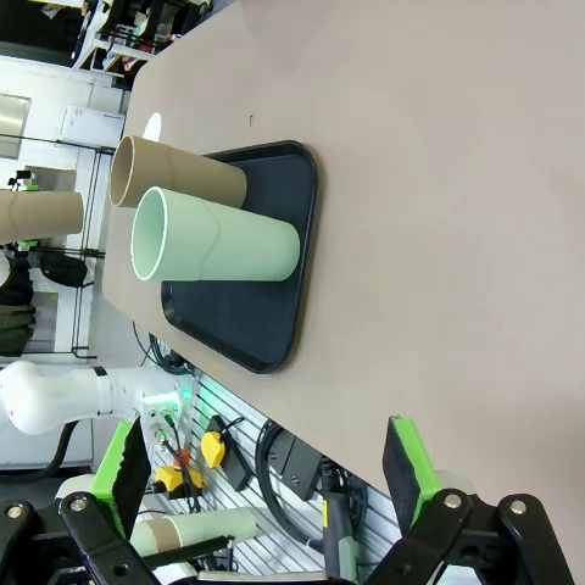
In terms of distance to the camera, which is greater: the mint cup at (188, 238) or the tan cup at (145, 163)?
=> The tan cup.
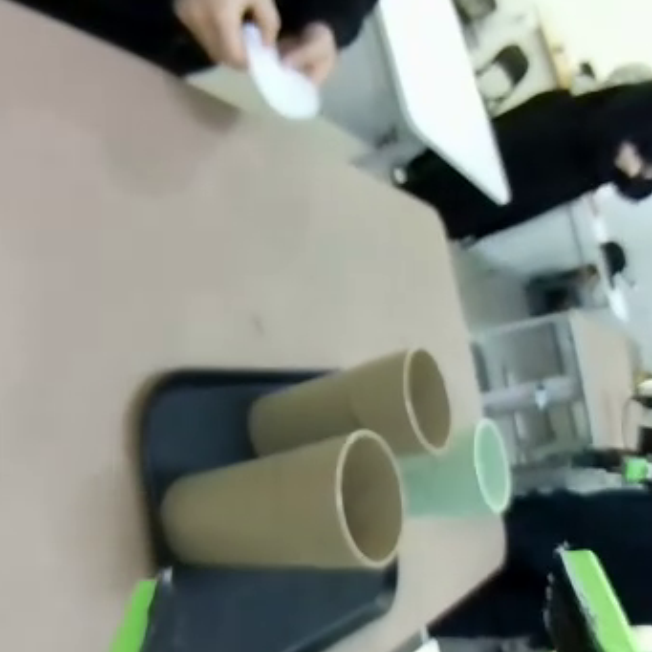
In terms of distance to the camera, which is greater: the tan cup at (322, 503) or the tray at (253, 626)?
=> The tray.
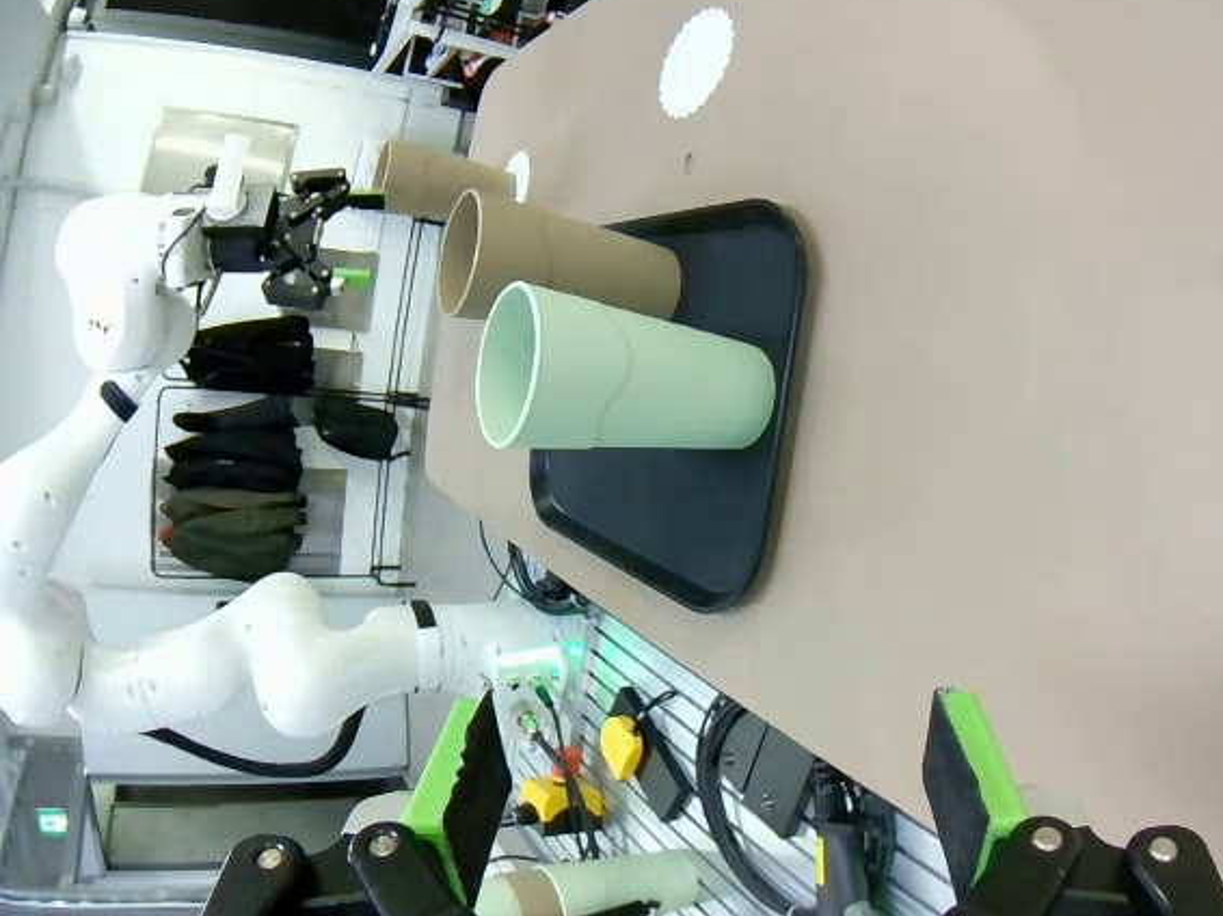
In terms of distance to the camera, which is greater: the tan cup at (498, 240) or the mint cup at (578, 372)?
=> The tan cup.
